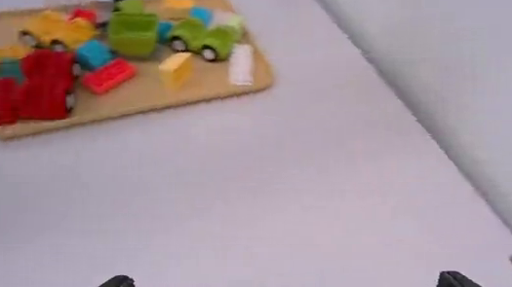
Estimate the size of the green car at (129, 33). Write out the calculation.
True size ≈ 6.7 cm
Opposite edges: (107, 33), (156, 35)
Size in pixels = √((156 - 107)² + (35 - 33)²) = 49 px
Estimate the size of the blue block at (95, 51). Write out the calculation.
True size ≈ 4.1 cm
Opposite edges: (79, 62), (106, 46)
Size in pixels = √((106 - 79)² + (62 - 46)²) = 31 px
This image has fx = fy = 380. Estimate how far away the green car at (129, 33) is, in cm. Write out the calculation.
Depth = focal length · true size / size in pixels = 380 · 6.7 / 49 = 52.0 cm
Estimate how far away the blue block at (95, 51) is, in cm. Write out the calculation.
Depth = focal length · true size / size in pixels = 380 · 4.1 / 31 = 50.3 cm
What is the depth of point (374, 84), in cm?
60.5
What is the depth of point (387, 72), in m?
0.64
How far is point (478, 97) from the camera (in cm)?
48.8
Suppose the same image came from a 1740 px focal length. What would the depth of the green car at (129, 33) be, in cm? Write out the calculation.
Depth = focal length · true size / size in pixels = 1740 · 6.7 / 49 = 237.9 cm
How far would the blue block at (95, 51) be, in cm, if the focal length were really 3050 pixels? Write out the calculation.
Depth = focal length · true size / size in pixels = 3050 · 4.1 / 31 = 403.4 cm
